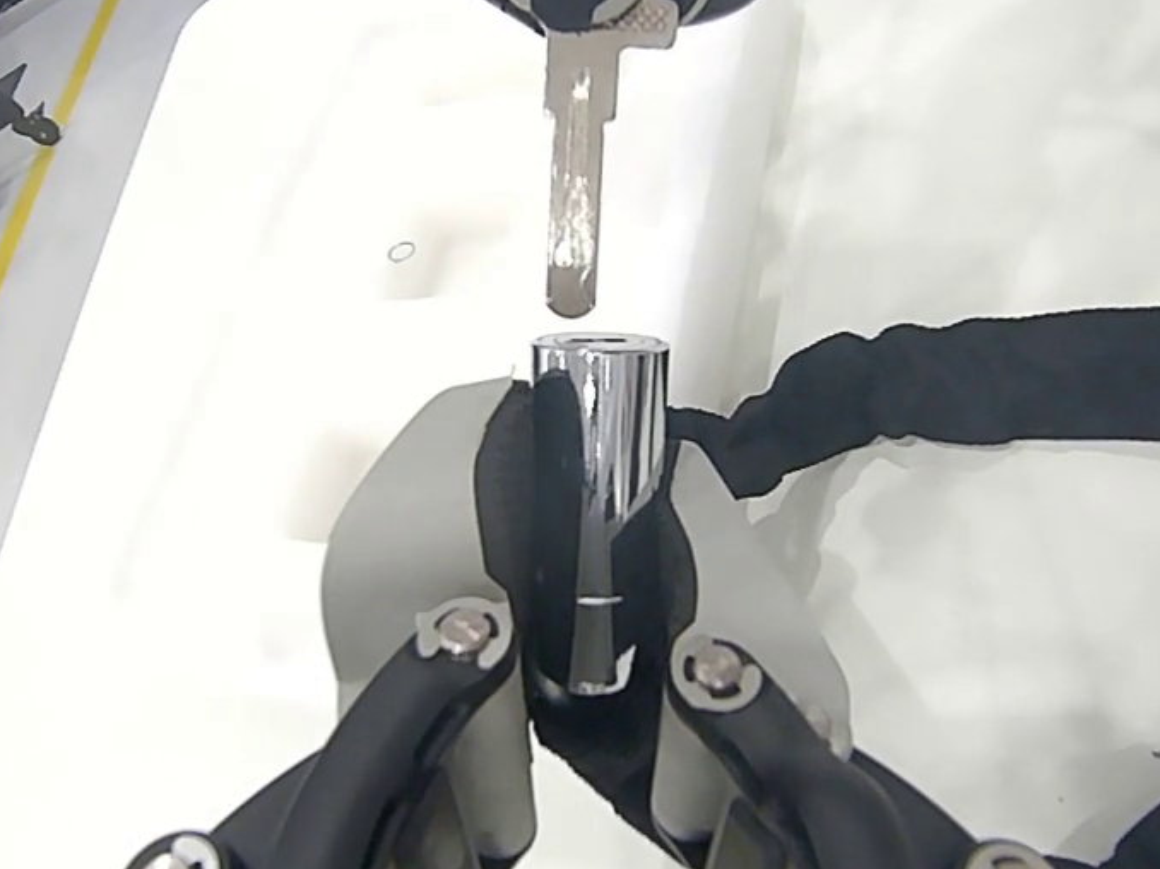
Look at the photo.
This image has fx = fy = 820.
Q: Along its longest axis, how long is the cylinder located at (594, 389), in cm?
A: roughly 5 centimeters
Q: Would the cylinder located at (594, 389) go between two walls 3 centimeters apart?
A: yes
Q: What's the depth to the cylinder located at (594, 389), in cm?
A: roughly 11 centimeters
